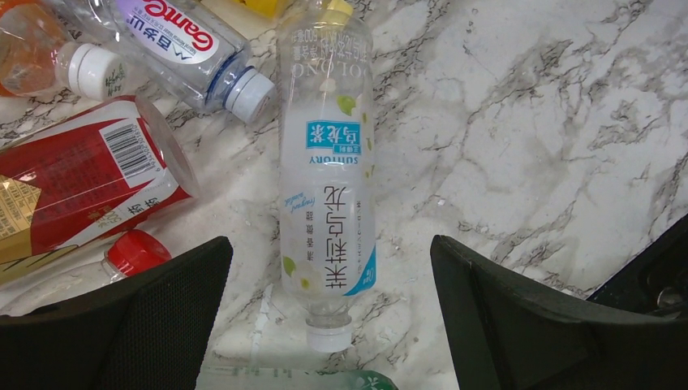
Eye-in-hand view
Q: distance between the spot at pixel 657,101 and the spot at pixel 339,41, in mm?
338 millimeters.
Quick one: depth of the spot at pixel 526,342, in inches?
3.0 inches.
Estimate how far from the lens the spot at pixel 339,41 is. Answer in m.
0.211 meters.
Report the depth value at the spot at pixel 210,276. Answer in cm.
12.5 centimeters.
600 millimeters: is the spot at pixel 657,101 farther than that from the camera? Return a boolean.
False
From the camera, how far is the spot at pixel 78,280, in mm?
228 millimeters.
